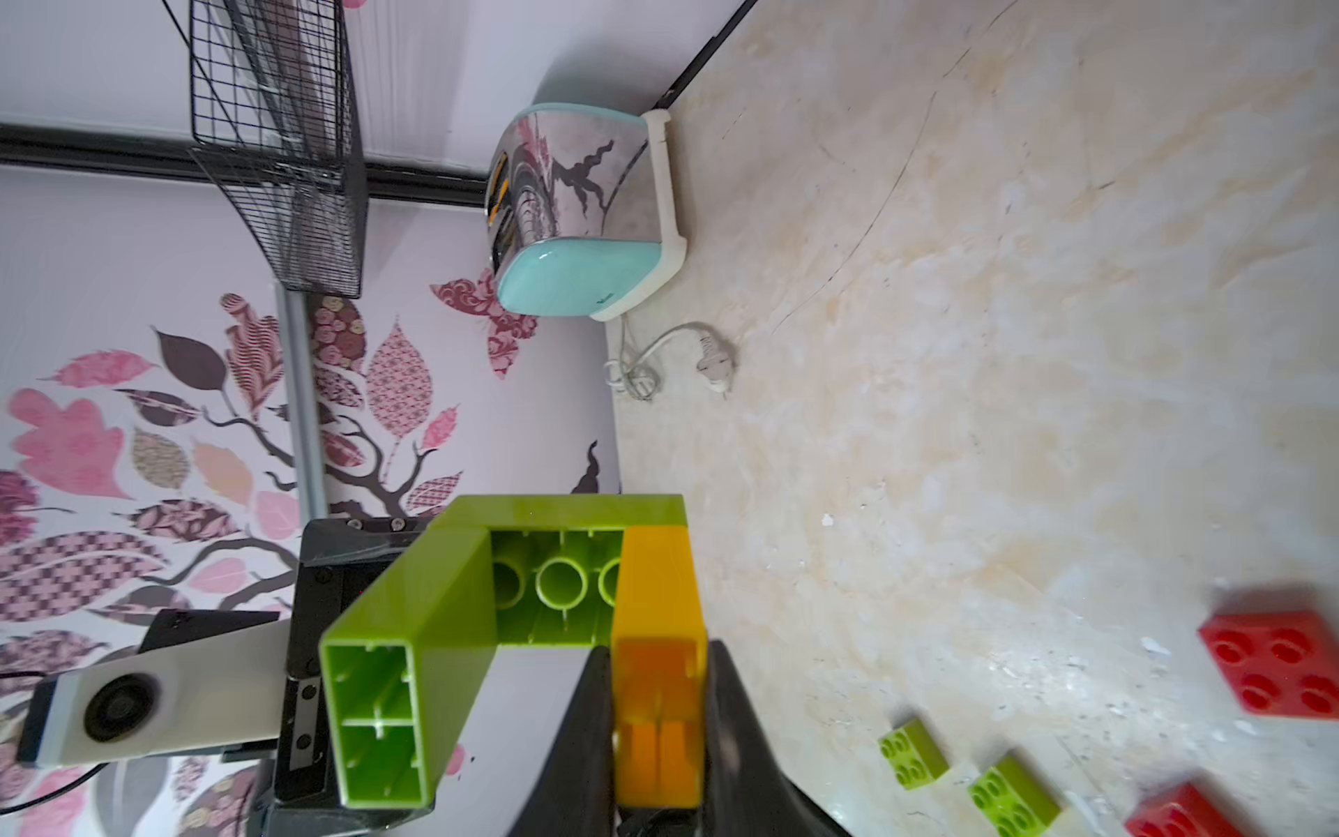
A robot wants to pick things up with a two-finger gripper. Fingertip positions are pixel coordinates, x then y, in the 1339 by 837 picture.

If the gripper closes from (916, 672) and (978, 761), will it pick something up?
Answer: No

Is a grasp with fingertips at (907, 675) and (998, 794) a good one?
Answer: No

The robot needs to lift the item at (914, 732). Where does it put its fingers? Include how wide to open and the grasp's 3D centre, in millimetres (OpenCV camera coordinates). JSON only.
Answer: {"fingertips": [[890, 709], [942, 797]], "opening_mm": 54, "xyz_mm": [193, 239, 345]}

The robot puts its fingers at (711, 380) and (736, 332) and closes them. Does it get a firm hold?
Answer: Yes

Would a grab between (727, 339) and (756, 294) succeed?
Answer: No

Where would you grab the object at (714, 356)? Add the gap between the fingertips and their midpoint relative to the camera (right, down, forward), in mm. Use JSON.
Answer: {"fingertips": [[718, 395], [750, 362]], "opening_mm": 65, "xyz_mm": [83, -22, 490]}

